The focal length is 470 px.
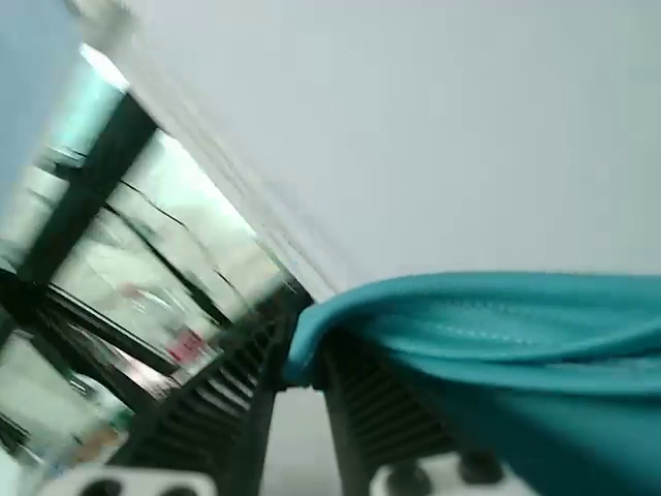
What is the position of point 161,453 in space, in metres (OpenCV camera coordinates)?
(-0.028, 0.037, 0.083)

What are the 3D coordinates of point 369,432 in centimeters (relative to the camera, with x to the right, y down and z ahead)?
(0.9, 3.6, 9.0)

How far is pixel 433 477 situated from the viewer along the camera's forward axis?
73 millimetres

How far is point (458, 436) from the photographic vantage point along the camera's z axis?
86mm

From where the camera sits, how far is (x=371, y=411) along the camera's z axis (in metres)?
0.096

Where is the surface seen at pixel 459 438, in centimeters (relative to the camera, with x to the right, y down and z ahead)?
(2.5, 3.5, 8.6)

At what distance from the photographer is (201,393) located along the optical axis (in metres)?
0.099

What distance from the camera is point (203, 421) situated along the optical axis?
0.092 meters

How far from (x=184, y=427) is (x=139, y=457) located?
0.010 meters

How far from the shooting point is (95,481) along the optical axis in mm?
70

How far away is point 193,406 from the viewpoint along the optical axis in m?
0.095

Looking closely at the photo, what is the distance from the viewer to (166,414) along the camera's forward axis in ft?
0.301

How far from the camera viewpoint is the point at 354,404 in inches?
3.89

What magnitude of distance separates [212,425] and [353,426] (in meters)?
0.028
